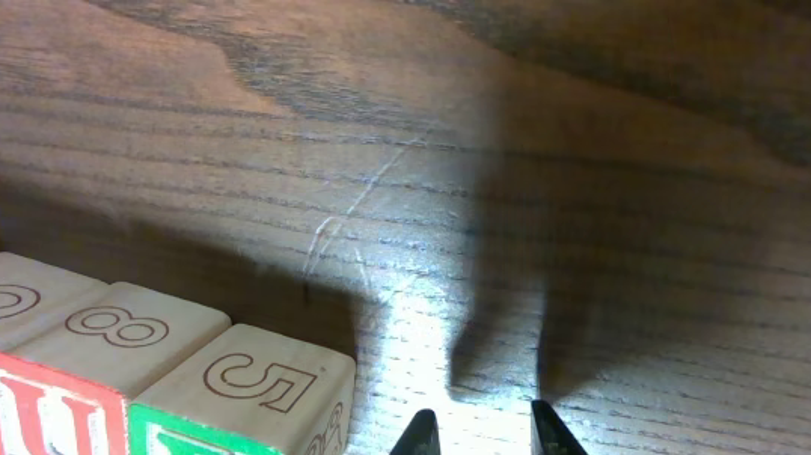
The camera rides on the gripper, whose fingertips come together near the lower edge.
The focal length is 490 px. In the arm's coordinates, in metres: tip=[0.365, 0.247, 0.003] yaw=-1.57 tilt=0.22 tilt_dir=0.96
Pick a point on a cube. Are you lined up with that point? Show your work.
Cube: at (238, 424)
Where the gripper would land: (479, 413)
Gap right in the picture ≈ -0.036 m
Gap up in the picture ≈ 0.011 m (measured parallel to the ground, though from here the point appears below the landing spot)
Picture right, in the arm's axes = (cos(yaw), sin(yaw)) = (cos(-1.57), sin(-1.57)) = (0.001, -1.000)
Picture up, in the arm's axes = (-sin(yaw), cos(yaw)) = (1.000, 0.001)
Move = gap right × picture right + gap up × picture up = -0.036 × (0.001, -1.000) + 0.011 × (1.000, 0.001) = (0.011, 0.036) m
Goal = tip + move = (0.365, 0.247) + (0.011, 0.036) = (0.376, 0.283) m
Distance to move = √(0.011² + 0.036²) = 0.038 m
Lined up (within 0.02 m)? 0.038 ≥ 0.02, so no
